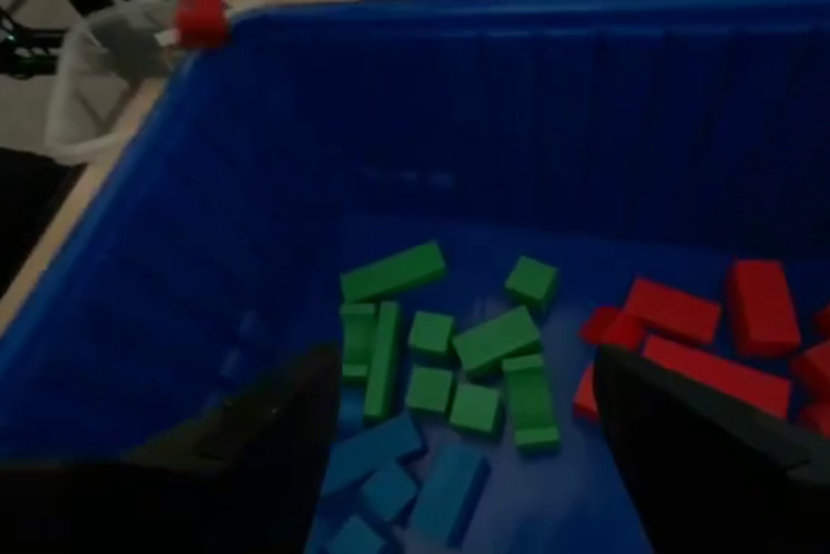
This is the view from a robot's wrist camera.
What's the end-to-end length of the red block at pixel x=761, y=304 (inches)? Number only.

2.6

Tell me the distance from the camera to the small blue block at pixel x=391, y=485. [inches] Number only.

13.4

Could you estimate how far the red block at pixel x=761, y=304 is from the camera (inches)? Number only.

13.2

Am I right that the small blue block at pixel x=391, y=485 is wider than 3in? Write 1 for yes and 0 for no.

0

